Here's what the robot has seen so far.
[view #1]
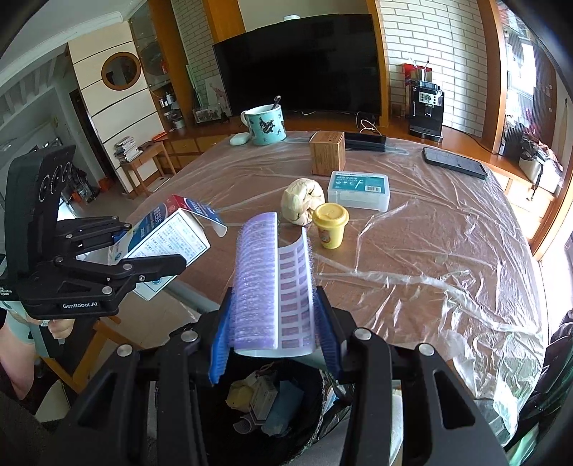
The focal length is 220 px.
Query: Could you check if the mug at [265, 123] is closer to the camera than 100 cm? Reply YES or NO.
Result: YES
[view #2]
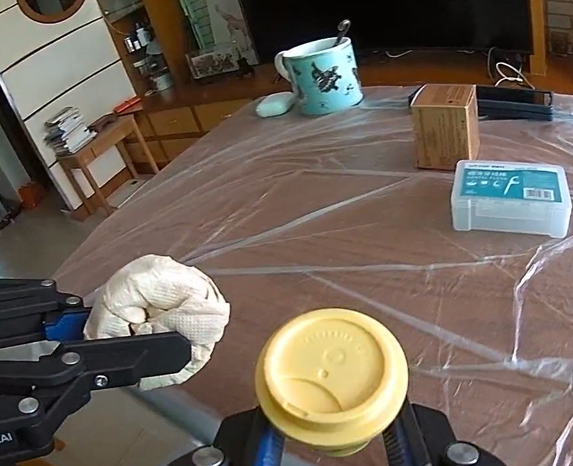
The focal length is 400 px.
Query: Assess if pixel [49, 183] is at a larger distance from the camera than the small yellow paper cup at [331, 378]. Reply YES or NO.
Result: YES
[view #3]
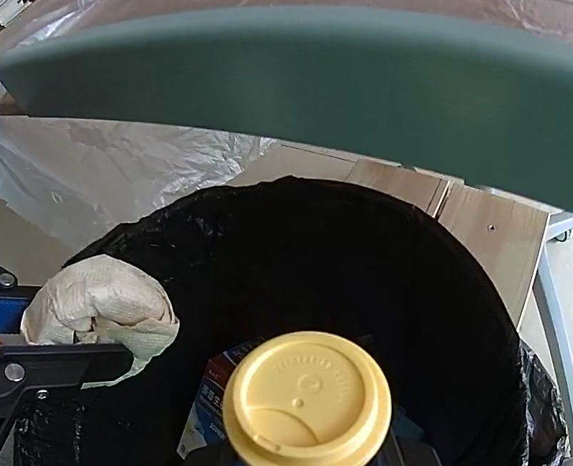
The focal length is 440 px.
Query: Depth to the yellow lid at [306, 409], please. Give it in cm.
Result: 8.5 cm
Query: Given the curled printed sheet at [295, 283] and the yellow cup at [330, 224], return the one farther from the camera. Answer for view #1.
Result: the yellow cup
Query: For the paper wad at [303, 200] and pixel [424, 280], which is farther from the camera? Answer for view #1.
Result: the paper wad at [303, 200]
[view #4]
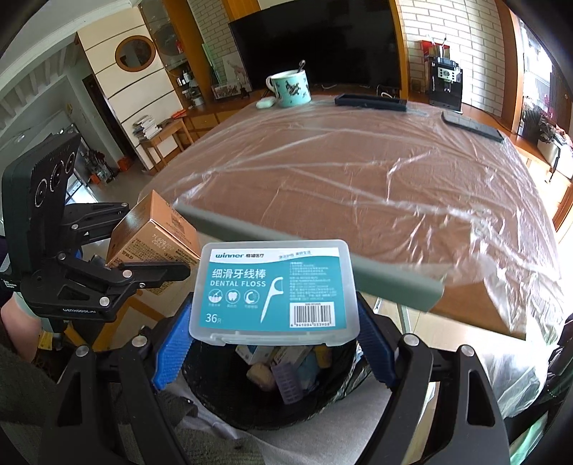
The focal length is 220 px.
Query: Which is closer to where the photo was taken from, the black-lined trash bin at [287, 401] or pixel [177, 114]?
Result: the black-lined trash bin at [287, 401]
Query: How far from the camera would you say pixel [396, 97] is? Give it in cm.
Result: 105.7 cm
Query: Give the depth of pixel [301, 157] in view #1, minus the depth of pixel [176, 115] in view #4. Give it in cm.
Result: -184.4 cm
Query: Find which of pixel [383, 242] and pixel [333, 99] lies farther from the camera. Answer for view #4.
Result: pixel [333, 99]
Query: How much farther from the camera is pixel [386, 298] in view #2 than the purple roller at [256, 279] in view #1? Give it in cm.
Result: 12.8 cm
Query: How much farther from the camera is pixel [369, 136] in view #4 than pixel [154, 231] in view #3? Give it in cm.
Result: 5.8 cm
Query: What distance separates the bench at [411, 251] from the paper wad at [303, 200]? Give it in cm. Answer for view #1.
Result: 13.4 cm
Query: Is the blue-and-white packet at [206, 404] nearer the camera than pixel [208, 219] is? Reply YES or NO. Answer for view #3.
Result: NO
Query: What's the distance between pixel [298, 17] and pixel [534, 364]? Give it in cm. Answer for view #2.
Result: 174.8 cm
